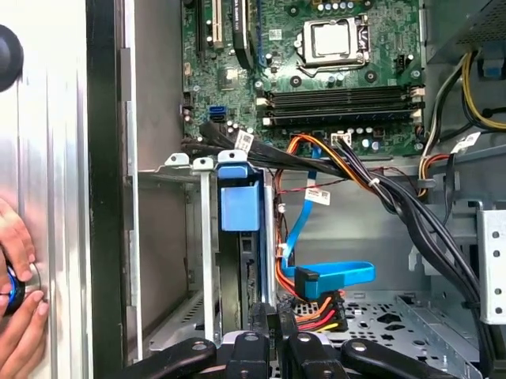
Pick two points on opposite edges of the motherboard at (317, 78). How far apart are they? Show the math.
Physical size ≈ 24.4 cm
Opposite edges: (183, 78), (423, 78)
Apparent size = 423 - 183 = 240 px
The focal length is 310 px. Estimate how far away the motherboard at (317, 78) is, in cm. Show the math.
Distance = focal length * physical size / apparent size = 310 * 24.4 / 240 = 31.5 cm
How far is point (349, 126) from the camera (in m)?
0.312
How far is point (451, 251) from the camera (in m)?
0.213
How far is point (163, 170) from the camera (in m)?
0.201
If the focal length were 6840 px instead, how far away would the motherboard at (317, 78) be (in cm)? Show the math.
Distance = focal length * physical size / apparent size = 6840 * 24.4 / 240 = 695.4 cm
